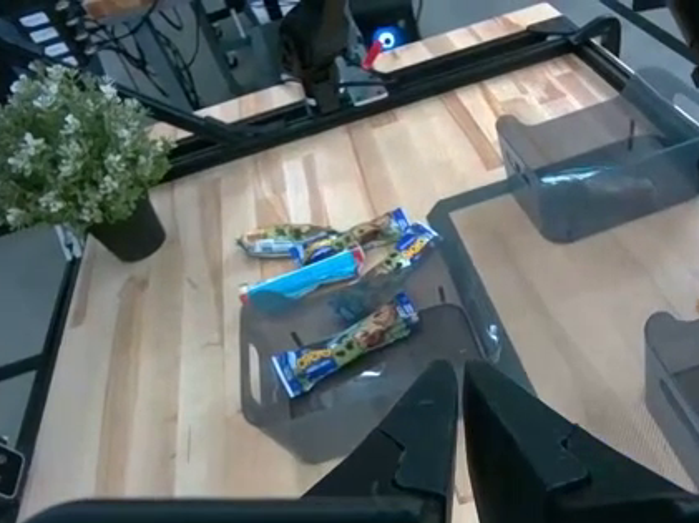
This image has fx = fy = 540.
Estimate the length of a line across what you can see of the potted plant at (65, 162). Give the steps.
Physical span ≈ 16.2 cm
Endpoints: (50, 222), (88, 73)
Span in pixels = √((88 - 50)² + (222 - 73)²) = 154 px
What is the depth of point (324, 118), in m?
0.763
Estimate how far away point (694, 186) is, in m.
0.535
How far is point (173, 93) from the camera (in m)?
1.730
